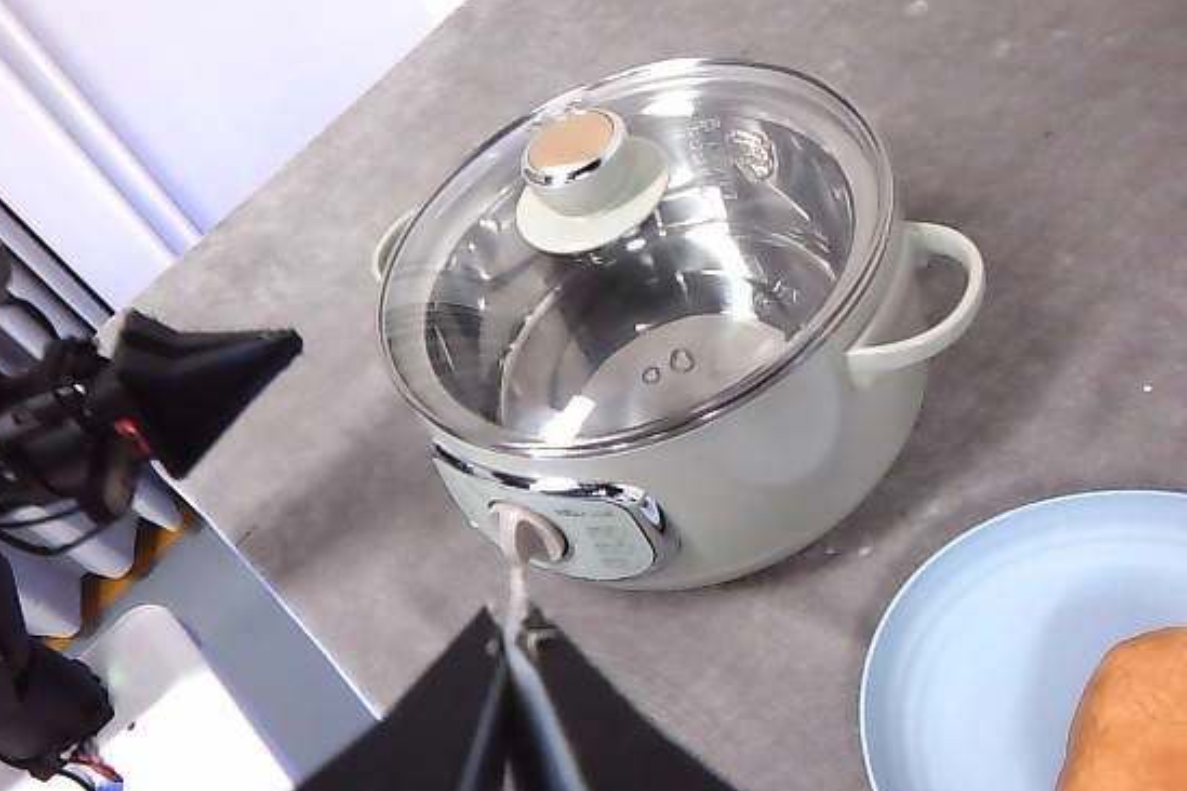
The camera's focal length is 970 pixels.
[request] If the items were listed from top to bottom as they appear in the image, would the steamer come before the potato?
[reply] yes
[request] When a scanner sweeps this picture from top to bottom, does it reach the potato later than the steamer?
[reply] yes
[request] Listing the steamer and the potato by position from left to right, someone accidentally reversed the order. Which ended up last, the steamer or the potato?
[reply] the steamer
[request] If the steamer should be pushed away from the potato, do the fingers go on its left or right side in the camera image?
[reply] right
[request] Would nudging the camera leftward bring the plate at [971, 660] closer to the middle of the view?
[reply] no
